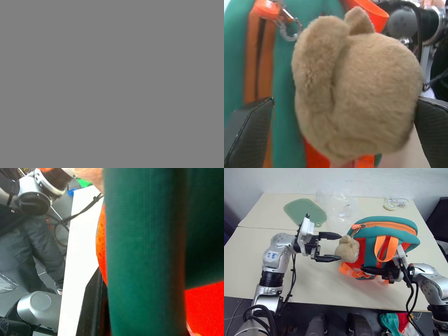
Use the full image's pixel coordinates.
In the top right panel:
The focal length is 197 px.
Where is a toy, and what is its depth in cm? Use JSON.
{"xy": [358, 77], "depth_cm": 8.8}
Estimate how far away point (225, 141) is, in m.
0.061
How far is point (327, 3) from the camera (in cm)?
14.4
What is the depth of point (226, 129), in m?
0.067
